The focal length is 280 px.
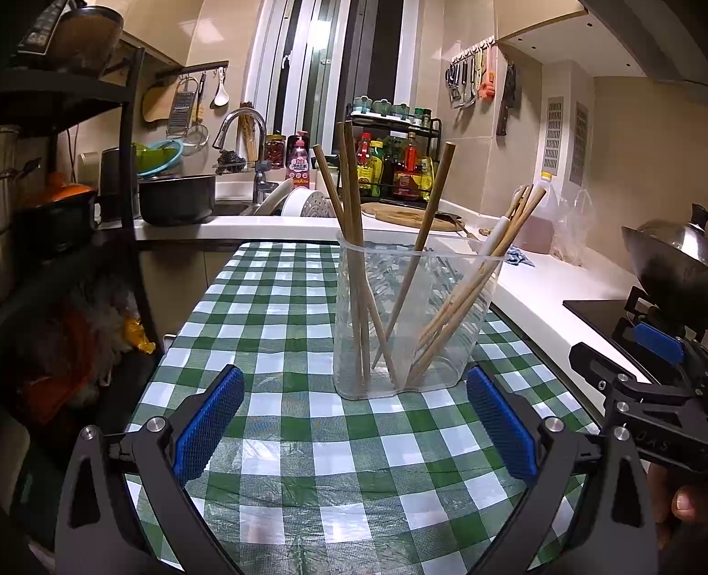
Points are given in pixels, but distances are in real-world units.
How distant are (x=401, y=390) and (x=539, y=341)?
0.224 metres

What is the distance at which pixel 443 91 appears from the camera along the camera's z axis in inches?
37.99

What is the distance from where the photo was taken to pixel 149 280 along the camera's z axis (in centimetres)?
64.5

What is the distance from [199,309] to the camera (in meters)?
0.367

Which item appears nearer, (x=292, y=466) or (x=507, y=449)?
(x=507, y=449)

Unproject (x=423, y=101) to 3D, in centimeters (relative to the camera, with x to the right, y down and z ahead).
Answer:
(31.8, -85.9, 105.3)

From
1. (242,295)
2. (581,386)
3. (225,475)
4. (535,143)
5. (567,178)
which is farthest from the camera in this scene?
(535,143)

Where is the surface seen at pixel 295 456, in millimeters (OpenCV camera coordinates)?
(-47, 135, 189)

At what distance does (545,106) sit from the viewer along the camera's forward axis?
0.650 metres

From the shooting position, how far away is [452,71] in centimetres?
85.3

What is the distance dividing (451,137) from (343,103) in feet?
1.717

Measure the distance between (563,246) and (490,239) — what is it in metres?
0.684

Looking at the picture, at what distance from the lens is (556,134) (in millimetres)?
644

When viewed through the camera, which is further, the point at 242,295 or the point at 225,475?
the point at 242,295

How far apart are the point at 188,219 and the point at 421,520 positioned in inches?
27.74

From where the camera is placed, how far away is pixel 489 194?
797mm

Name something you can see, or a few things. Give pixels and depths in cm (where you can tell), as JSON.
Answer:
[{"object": "green-and-white tablecloth", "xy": [289, 309], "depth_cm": 39.7}, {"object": "wooden chopsticks", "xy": [357, 241], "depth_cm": 19.9}, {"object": "clear plastic holder", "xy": [415, 318]}]

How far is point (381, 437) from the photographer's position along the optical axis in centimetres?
21.5
